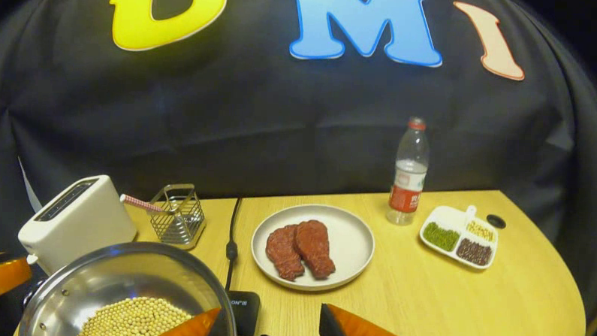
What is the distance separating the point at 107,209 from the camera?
12.39 inches

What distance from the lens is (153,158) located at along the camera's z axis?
20.10 inches

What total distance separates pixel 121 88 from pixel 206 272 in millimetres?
521

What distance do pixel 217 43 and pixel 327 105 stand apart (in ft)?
0.914

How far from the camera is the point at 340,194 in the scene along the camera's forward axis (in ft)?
1.925

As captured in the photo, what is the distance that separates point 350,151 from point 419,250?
28.4 cm

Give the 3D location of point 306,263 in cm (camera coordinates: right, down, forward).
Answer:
(1.6, 16.6, 34.4)

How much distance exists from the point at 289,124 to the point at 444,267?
1.444 feet

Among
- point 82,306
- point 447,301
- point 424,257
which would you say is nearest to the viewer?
point 82,306

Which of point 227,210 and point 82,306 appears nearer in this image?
point 82,306

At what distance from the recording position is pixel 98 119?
0.429 m

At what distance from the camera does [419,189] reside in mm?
422

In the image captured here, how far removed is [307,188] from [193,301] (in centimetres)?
42.8

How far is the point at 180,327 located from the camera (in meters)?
0.090

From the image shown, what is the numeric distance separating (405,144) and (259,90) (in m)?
0.312

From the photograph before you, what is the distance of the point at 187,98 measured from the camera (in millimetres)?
467

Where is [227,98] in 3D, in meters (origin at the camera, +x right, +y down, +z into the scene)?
(-0.144, -0.174, 0.483)

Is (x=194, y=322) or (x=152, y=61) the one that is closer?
(x=194, y=322)

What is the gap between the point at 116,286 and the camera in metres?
0.183

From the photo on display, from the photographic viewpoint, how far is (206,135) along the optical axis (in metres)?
0.514

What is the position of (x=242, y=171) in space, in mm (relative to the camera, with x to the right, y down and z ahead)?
(-133, 6, 558)

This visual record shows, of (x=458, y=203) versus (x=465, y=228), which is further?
(x=458, y=203)

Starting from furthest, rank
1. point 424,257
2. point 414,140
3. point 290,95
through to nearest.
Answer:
point 290,95 > point 414,140 > point 424,257
